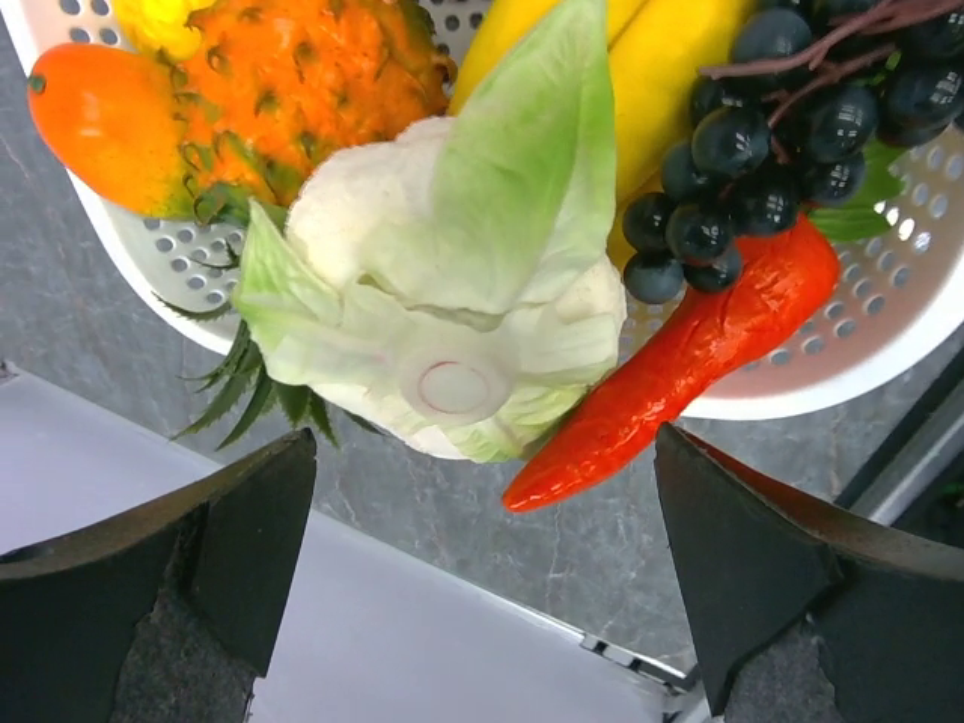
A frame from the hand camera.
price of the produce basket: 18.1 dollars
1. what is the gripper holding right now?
nothing
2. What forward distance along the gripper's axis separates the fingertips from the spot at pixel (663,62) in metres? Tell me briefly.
Close to 0.09 meters.
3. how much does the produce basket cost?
the produce basket costs 18.1 dollars.
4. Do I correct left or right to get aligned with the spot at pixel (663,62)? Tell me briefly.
Right, as far as I can tell.
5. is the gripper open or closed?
the gripper is open.
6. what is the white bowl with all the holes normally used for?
draining or rinsing food
